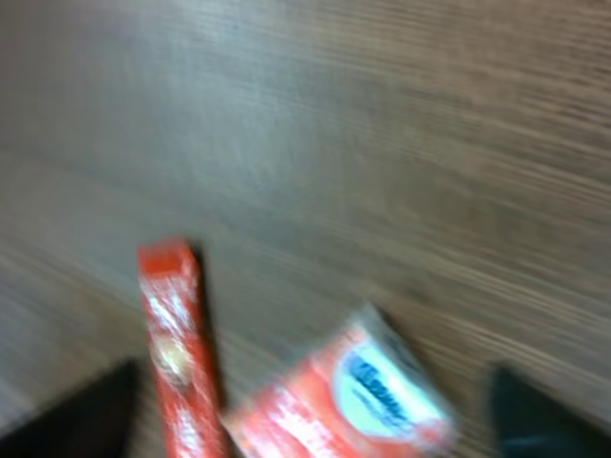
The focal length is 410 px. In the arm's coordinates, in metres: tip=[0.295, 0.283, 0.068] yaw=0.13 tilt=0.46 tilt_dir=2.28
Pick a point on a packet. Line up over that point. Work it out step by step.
Packet: pixel (169, 269)
Going straight down, the gripper lands at: (365, 301)
Offset right in the image ≈ -0.090 m
Offset up in the image ≈ 0.010 m
Image right, in the arm's axes = (cos(yaw), sin(yaw)) = (cos(0.13), sin(0.13)) = (0.992, 0.130)
Image up, in the arm's axes = (-sin(yaw), cos(yaw)) = (-0.130, 0.992)
Move = offset right · image right + offset up · image up = -0.090 · (0.992, 0.130) + 0.010 · (-0.130, 0.992) = (-0.091, -0.002) m
Target = tip + move = (0.295, 0.283) + (-0.091, -0.002) = (0.204, 0.281) m
Length of the move = √((-0.091)² + (-0.002)²) = 0.091 m
Lined up already (within 0.02 m)? 0.091 ≥ 0.02, so no
